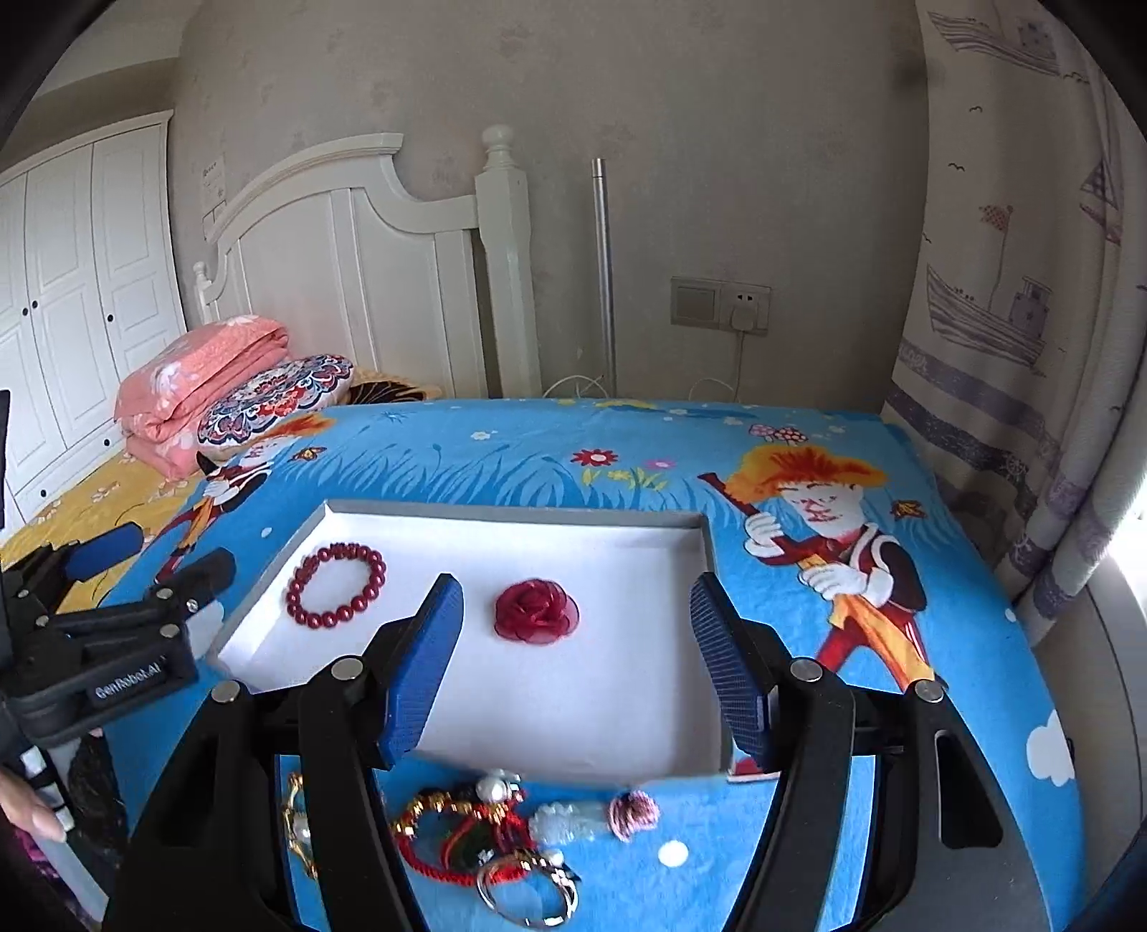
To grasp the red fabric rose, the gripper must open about 1.9 inches.
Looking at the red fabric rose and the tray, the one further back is the tray.
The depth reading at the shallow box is 9.3 inches.
